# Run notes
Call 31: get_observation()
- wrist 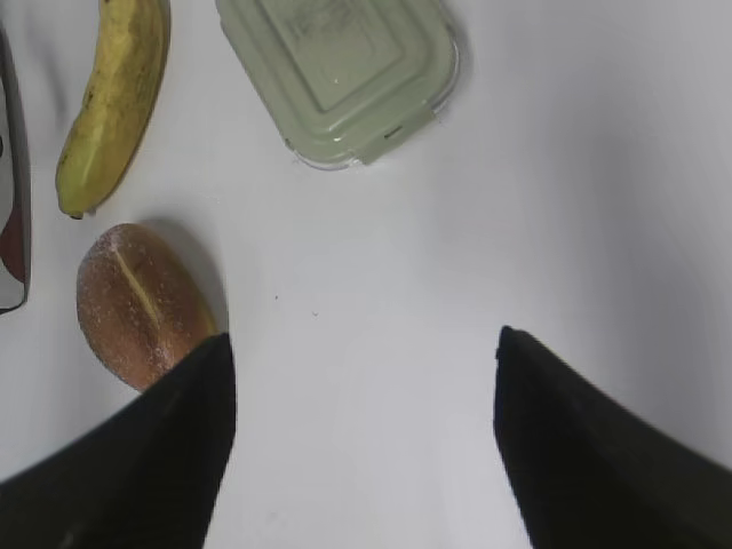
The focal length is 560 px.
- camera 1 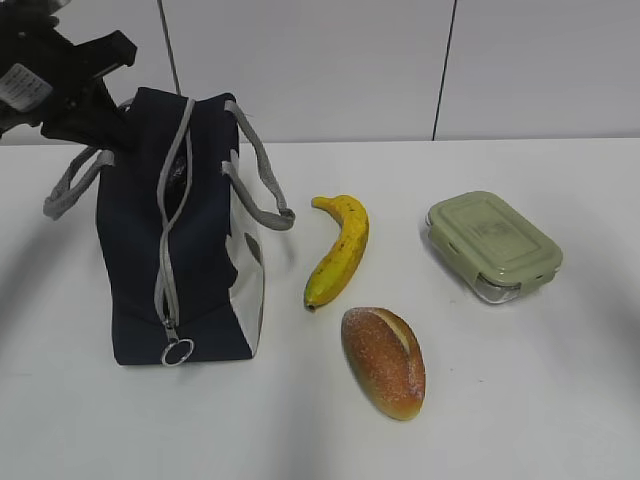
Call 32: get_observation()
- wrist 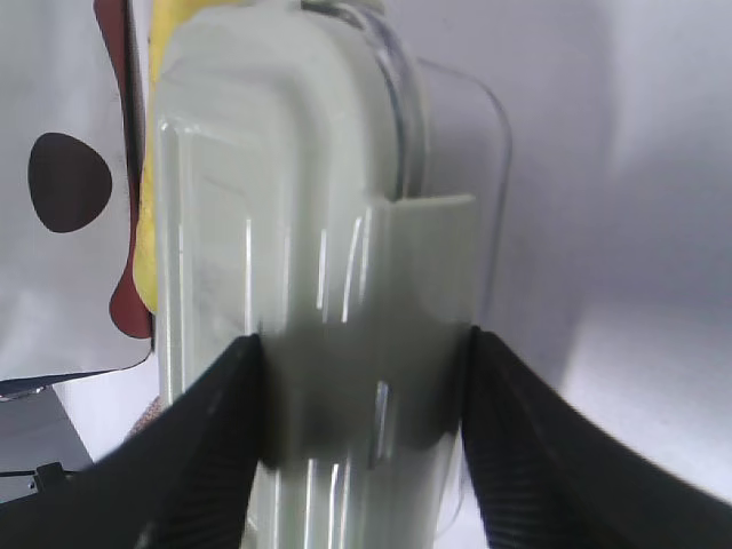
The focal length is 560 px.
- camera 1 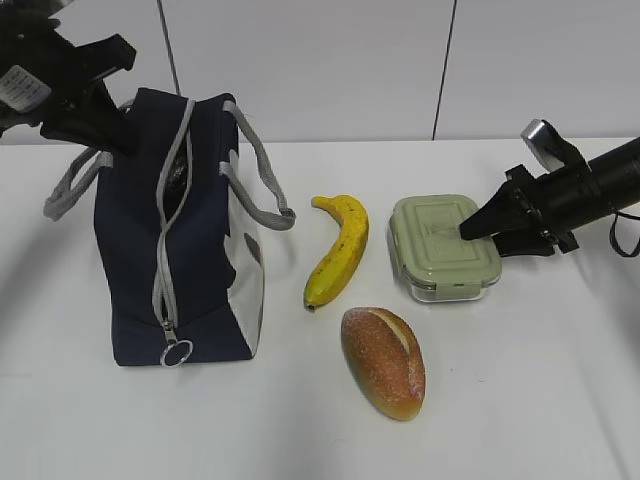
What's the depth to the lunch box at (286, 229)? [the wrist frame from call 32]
The depth is 100 millimeters.
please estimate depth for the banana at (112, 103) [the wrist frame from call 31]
It's roughly 371 millimeters from the lens.
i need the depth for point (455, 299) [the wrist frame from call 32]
Approximately 101 millimeters.
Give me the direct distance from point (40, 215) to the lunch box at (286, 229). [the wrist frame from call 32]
Straight line: 254 millimeters.
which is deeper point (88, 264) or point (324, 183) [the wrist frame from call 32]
That's point (88, 264).
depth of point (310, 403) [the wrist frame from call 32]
Roughly 103 millimeters.
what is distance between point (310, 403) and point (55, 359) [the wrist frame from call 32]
272 millimeters
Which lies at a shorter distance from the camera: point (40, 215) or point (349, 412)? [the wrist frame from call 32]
I'd say point (349, 412).
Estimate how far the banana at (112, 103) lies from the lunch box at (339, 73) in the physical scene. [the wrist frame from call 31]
Roughly 169 millimeters in a straight line.
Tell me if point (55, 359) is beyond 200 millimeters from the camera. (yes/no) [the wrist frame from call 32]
Yes
